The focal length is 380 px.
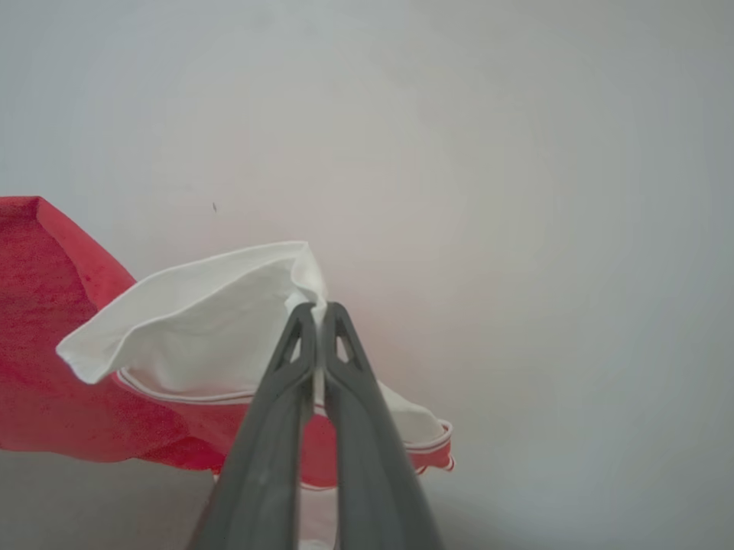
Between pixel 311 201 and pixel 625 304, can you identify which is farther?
pixel 311 201

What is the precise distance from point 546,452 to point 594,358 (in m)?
0.119

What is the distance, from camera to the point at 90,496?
29.2 cm

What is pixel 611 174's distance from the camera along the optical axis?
0.297 meters

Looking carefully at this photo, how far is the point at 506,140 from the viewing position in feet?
0.999

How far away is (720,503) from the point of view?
31.7cm

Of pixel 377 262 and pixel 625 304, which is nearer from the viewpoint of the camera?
pixel 625 304

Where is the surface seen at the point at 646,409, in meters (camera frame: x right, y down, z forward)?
(0.215, 0.104, 0.304)

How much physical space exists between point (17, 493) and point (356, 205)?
1.263 feet

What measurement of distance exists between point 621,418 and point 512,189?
0.677ft

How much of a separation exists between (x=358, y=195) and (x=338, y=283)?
0.091 m

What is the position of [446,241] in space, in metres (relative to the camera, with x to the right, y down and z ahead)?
(0.061, -0.027, 0.302)

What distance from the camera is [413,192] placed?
0.293 m

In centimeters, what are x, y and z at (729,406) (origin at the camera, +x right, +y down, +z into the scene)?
(25.8, 9.4, 27.9)

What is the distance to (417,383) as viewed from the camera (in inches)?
15.10

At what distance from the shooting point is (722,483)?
308 mm

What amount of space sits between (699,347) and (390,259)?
0.746 ft

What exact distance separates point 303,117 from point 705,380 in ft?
1.181

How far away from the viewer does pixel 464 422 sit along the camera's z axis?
384 mm

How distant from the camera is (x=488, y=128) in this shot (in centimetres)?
30.4
